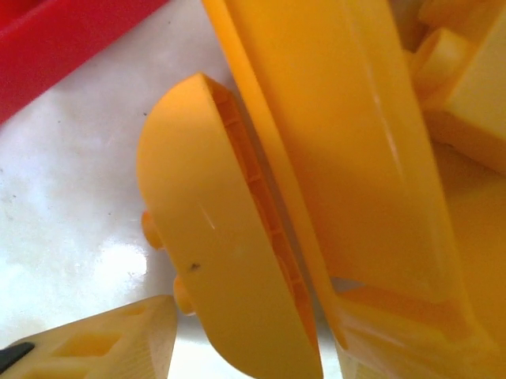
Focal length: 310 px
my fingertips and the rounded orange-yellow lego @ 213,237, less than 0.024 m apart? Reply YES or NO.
NO
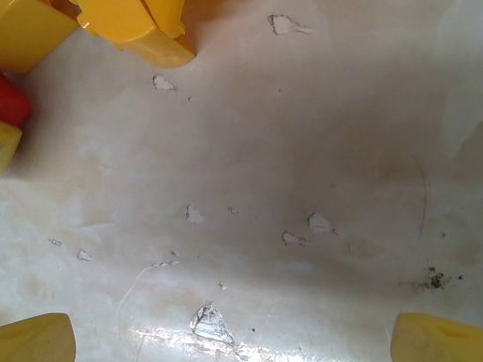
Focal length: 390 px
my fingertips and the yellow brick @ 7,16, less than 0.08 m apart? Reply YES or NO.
NO
